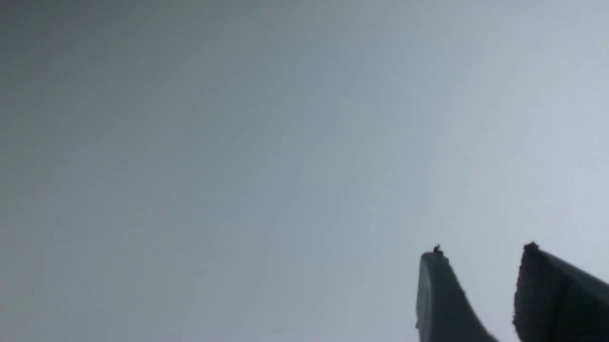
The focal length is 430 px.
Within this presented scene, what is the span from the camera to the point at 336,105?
0.464 metres

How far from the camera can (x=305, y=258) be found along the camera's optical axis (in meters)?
0.457

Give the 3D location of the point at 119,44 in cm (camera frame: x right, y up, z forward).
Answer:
(-21.3, 14.8, 47.6)

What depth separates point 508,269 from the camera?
1.488 feet

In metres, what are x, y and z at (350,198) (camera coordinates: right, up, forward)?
(0.040, -0.021, 0.458)

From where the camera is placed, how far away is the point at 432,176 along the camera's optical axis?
45.7 cm

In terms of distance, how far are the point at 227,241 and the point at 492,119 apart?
1.015ft

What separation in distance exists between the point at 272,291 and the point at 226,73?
24.0 cm

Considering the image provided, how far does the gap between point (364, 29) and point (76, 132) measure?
1.080 feet

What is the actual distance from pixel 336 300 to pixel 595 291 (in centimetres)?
38.2

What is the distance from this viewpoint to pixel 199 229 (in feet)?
1.508

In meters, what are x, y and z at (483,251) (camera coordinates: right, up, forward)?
(0.178, -0.077, 0.454)

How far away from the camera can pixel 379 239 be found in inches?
17.96

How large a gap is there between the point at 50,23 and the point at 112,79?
0.322ft

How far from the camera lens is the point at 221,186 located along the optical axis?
0.462 m

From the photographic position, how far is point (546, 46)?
46.0cm

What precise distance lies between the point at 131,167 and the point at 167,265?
0.368 feet

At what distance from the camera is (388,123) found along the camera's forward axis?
1.513ft
